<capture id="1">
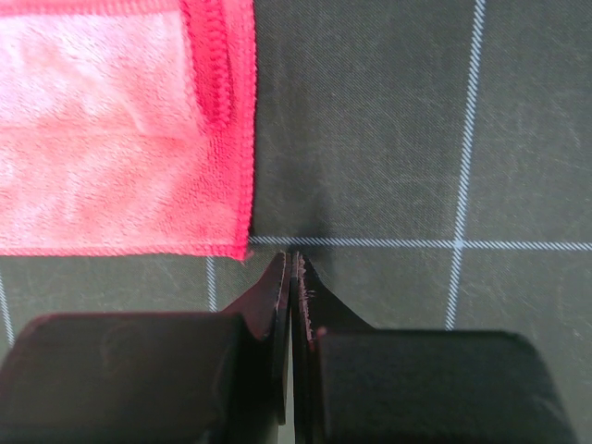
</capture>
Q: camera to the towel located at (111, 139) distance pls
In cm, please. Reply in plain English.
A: Looks like 14.3 centimetres.
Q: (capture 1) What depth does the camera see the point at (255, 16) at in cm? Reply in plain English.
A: Roughly 13.5 centimetres from the viewpoint.
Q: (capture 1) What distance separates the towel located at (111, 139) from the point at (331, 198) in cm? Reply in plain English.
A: It's about 9.1 centimetres.
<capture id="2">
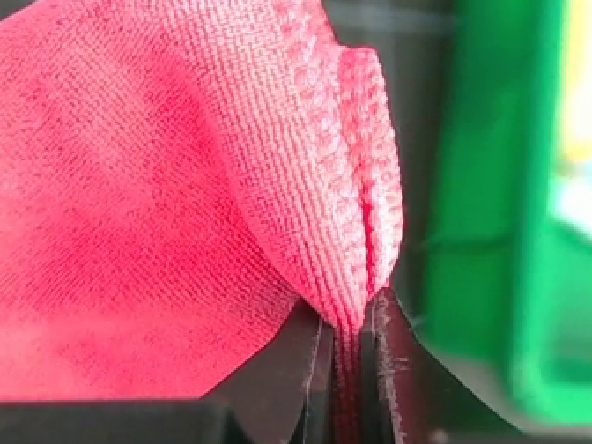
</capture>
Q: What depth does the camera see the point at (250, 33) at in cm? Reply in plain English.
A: It's about 12.3 centimetres away.
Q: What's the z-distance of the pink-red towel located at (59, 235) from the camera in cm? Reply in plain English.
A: The pink-red towel located at (59, 235) sits about 14.4 centimetres away.
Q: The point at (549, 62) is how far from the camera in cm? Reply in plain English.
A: About 20.4 centimetres from the camera.
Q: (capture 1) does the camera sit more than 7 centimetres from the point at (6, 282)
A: Yes.
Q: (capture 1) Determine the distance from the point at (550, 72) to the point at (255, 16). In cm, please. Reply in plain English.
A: roughly 10.8 centimetres
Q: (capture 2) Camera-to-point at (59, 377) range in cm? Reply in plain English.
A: Close to 14.5 centimetres.
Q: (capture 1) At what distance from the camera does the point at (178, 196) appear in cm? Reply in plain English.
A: 15.2 centimetres from the camera.
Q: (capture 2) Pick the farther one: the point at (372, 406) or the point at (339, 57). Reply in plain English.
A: My answer is the point at (339, 57).
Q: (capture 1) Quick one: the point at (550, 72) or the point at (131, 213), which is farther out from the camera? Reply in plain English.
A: That's the point at (131, 213).
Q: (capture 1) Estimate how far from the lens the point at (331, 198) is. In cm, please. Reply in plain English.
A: It's about 14.7 centimetres away.
